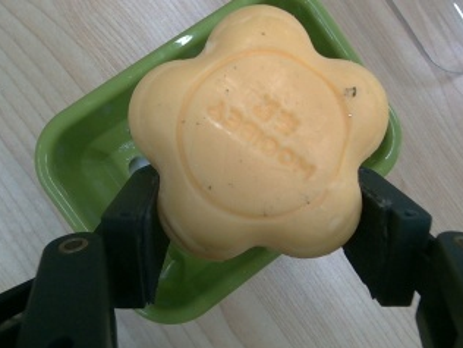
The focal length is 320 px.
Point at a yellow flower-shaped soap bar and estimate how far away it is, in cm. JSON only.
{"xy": [258, 115], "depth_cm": 6.6}
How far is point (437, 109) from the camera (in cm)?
16.9
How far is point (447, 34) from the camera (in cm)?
17.1
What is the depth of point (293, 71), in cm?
6.8
